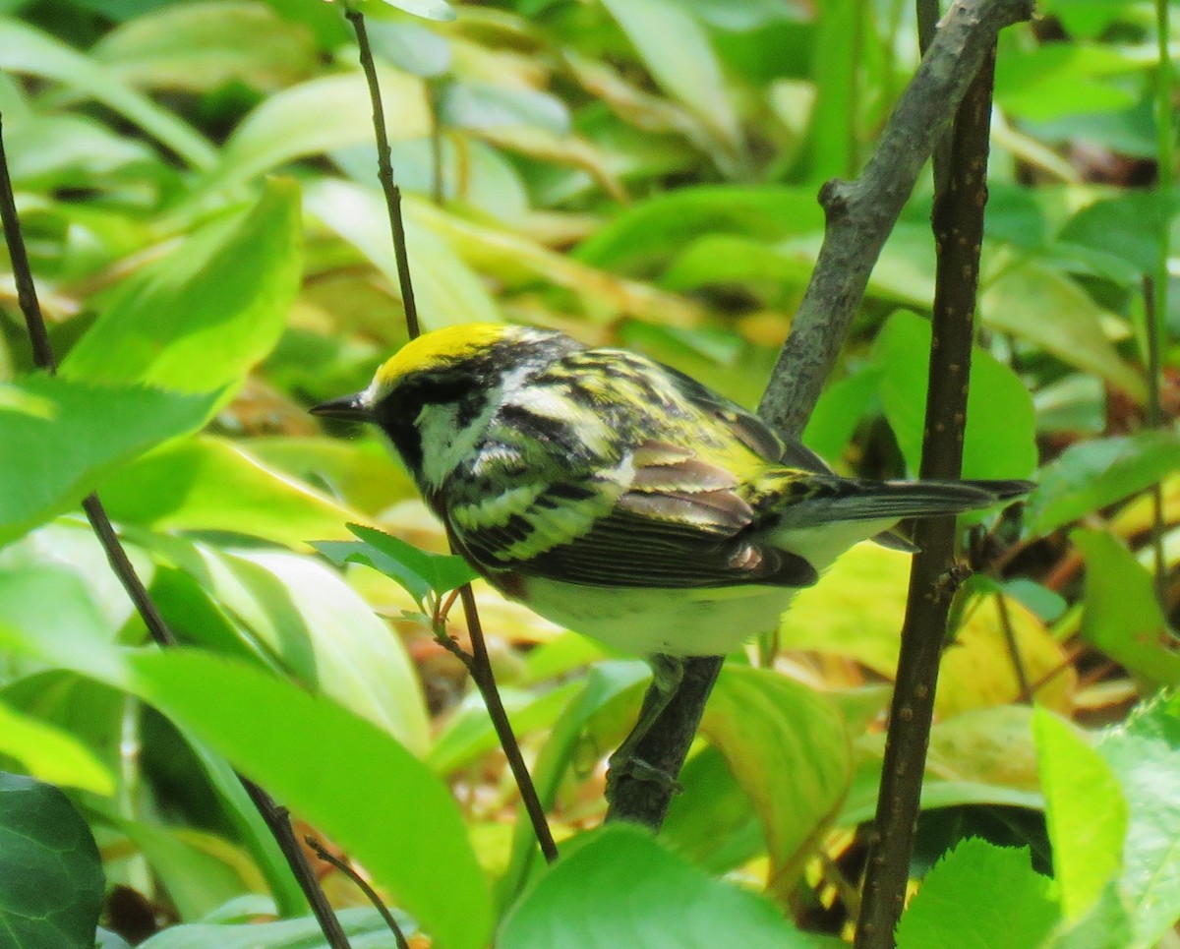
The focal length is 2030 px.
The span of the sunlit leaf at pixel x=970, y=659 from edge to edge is 1.1in.
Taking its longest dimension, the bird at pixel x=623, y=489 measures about 4.8in.
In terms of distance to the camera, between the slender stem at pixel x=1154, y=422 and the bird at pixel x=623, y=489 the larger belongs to the slender stem.
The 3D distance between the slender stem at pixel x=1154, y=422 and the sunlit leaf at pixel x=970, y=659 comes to 2.9in.
